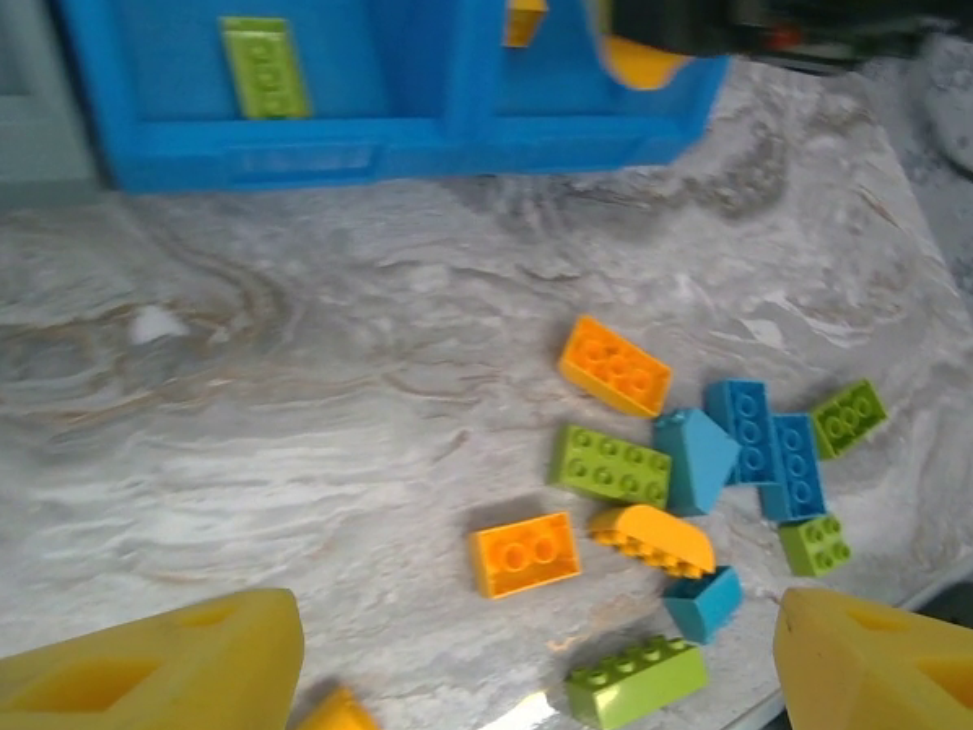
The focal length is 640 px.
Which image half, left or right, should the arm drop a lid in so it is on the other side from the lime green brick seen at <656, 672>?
left
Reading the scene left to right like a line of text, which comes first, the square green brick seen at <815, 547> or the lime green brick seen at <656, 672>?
the lime green brick
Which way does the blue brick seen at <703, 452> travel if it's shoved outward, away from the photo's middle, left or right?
right
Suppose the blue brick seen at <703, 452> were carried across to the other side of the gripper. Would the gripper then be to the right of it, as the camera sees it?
yes
